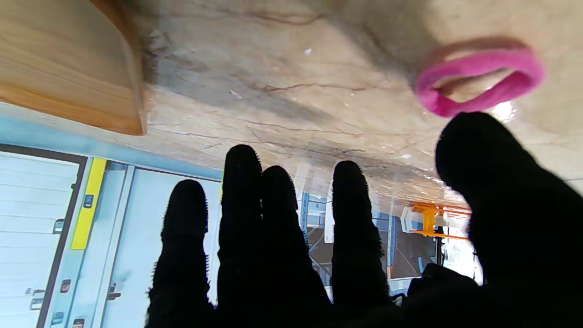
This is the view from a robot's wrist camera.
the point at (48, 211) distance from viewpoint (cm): 35
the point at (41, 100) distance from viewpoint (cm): 20
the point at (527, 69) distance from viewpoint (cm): 9
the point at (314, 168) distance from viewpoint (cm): 32
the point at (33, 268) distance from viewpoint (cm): 34
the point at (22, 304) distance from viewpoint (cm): 32
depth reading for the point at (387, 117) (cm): 15
